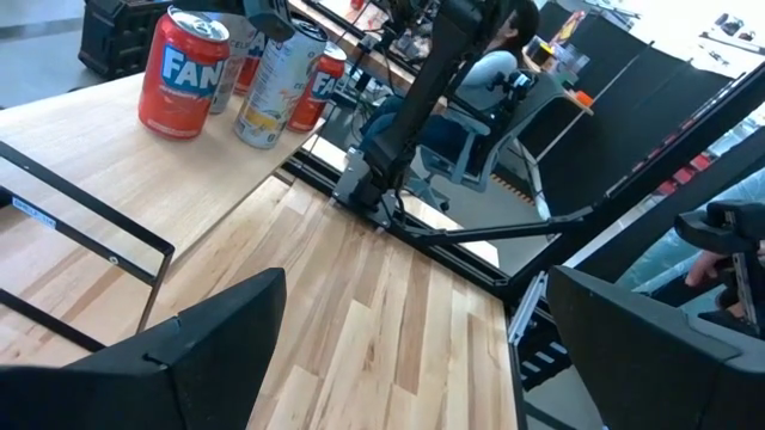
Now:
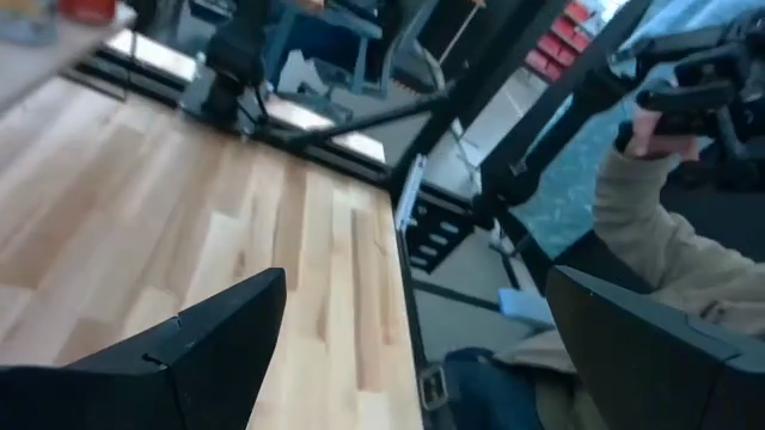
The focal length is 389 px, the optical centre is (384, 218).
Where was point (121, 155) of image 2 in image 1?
[285, 234]
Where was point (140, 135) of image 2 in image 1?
[300, 217]
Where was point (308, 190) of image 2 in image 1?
[431, 288]
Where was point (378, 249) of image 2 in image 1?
[491, 360]
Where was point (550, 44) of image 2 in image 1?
hidden
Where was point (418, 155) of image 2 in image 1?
[541, 272]
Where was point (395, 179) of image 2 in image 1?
[511, 290]
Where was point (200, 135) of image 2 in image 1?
[344, 222]
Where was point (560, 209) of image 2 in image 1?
hidden
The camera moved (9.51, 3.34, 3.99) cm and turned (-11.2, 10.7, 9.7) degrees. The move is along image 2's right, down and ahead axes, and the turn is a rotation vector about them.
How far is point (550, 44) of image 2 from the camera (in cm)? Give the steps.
In image 1: hidden, so can't triangulate
Depth ≈ 295.5 cm
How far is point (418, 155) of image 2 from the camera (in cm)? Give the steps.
In image 1: (541, 272)
Lens distortion: small
Corrected for the turn = (541, 272) rotated by (11.2, -10.7, -9.7) degrees = (462, 175)
Parallax in x = 462 − 418 = 44 px
Pixels from centre = 462 − 384 = 78 px
Depth = (focal length × move right − pixels from centre × move ahead) ÷ parallax = (389 × 9.51 − 78 × 3.99) ÷ 44 = (3699.39 − 311.22) ÷ 44 = 3388.17 ÷ 44 = 77.0 cm
